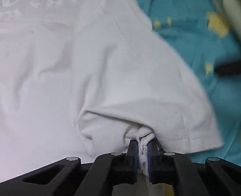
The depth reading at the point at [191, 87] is 22.2 cm.
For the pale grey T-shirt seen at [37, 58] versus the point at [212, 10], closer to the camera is the pale grey T-shirt seen at [37, 58].
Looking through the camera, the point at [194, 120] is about 19.5 cm away.
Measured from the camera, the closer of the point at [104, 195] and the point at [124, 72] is the point at [104, 195].
